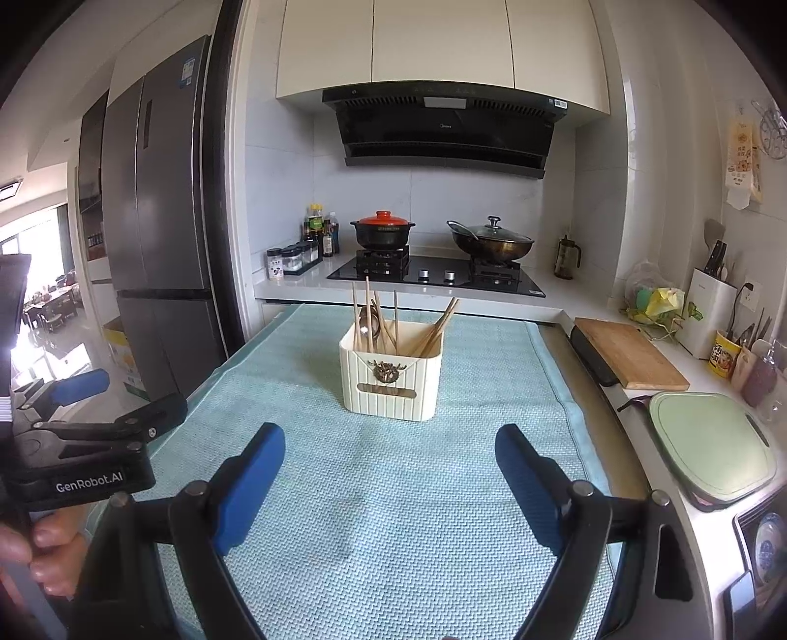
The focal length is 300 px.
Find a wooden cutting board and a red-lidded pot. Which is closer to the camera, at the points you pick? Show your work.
Wooden cutting board: pixel (629, 354), depth ≈ 53.2 cm
Red-lidded pot: pixel (381, 232), depth ≈ 106.3 cm
Comparison: 53.2 < 106.3
Closer: wooden cutting board
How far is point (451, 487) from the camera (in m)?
0.379
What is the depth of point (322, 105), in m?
1.014
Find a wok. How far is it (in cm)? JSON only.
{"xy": [493, 243], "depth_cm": 94.9}
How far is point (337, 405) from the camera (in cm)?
53.7
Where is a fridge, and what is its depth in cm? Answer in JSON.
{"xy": [151, 196], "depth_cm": 83.3}
